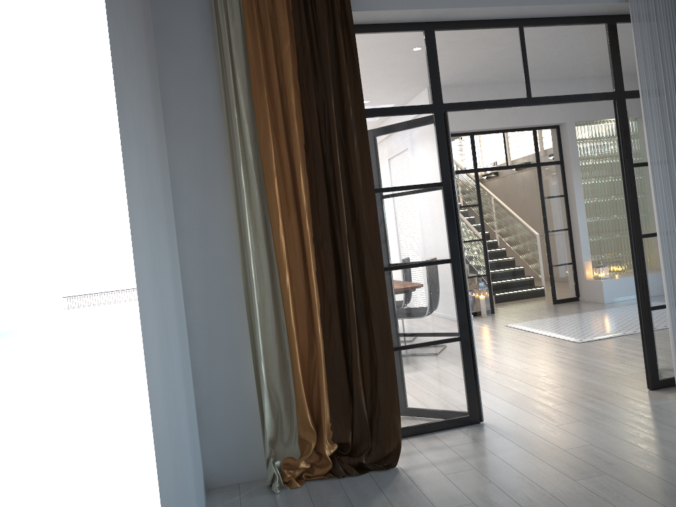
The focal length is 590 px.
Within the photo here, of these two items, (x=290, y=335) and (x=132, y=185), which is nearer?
(x=132, y=185)

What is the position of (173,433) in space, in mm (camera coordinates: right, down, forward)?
(-558, 664, 1991)

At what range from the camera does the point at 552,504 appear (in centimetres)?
269

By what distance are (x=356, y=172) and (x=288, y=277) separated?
724mm

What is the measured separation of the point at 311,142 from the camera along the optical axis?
11.2 feet

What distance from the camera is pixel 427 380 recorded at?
12.6 ft

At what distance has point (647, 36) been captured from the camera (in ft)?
13.0

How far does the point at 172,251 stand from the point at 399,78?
6.33ft

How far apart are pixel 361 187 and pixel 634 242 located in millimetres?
2150

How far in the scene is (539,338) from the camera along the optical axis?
21.1 ft

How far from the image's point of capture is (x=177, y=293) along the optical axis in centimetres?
292

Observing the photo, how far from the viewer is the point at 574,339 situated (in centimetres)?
610

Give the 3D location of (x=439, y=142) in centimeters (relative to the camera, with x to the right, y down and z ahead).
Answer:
(68, -63, 390)

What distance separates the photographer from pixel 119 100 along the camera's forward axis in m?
1.57

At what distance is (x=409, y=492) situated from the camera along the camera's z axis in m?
2.98

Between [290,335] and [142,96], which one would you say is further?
[290,335]

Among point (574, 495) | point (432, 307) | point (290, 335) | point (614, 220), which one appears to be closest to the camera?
point (574, 495)

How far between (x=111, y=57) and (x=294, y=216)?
6.30 ft

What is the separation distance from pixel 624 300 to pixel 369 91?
249 inches

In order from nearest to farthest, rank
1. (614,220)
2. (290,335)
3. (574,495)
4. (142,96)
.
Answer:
(142,96)
(574,495)
(290,335)
(614,220)

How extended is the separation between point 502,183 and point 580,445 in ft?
36.2

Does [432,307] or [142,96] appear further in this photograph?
[432,307]

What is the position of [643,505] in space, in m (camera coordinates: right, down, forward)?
(1.35, 1.18, 2.58)
